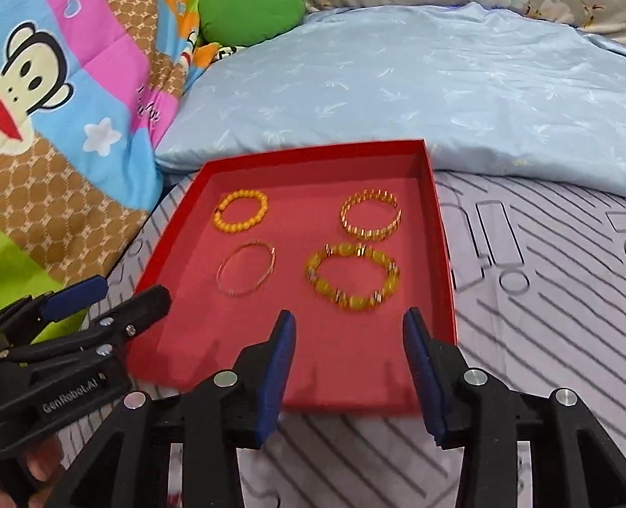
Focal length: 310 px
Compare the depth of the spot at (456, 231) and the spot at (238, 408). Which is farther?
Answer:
spot at (456, 231)
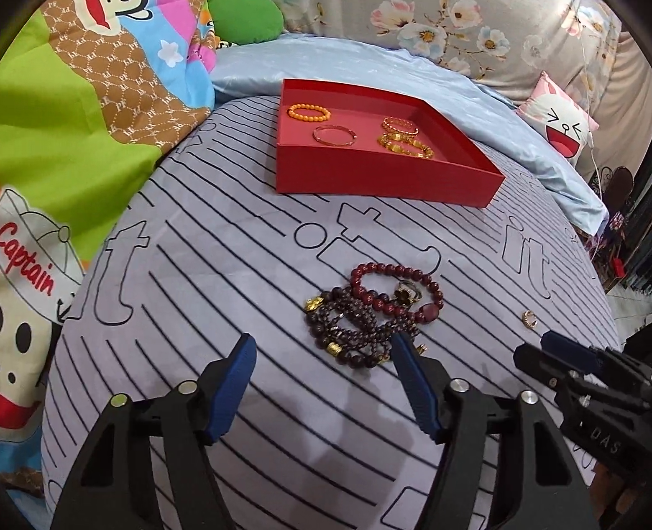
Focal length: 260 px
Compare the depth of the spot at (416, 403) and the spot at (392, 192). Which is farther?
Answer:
spot at (392, 192)
